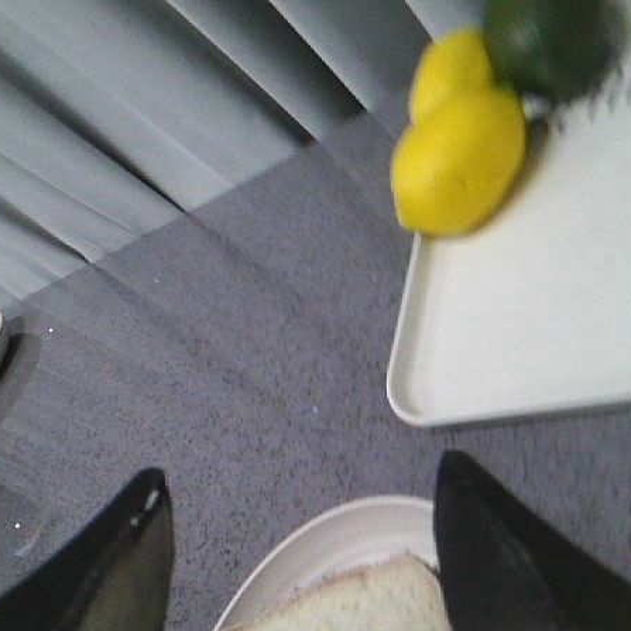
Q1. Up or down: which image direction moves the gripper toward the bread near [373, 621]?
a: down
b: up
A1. a

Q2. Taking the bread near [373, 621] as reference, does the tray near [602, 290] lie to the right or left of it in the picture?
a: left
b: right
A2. b

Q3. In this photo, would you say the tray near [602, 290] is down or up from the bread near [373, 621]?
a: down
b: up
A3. b

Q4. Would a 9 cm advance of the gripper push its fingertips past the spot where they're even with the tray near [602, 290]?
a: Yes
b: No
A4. b

